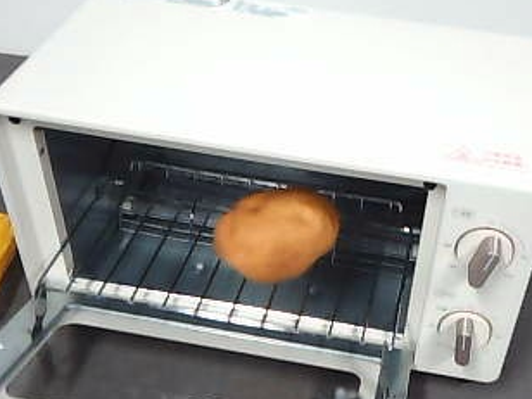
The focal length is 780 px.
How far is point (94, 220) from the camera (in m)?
0.605
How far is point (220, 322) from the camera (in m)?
0.584
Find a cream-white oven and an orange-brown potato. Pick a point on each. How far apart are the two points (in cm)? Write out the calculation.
Cream-white oven: pixel (277, 61), depth ≈ 54.9 cm
Orange-brown potato: pixel (277, 235), depth ≈ 51.8 cm
Offset across the image ≈ 12.4 cm
Depth offset = 54.9 - 51.8 = 3.1 cm
Total distance = √(offset across the image² + depth offset²) = √(12.4² + 3.1²) = 12.8 cm
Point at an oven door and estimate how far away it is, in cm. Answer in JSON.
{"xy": [145, 391], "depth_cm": 57.8}
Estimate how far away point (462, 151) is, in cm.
48.2
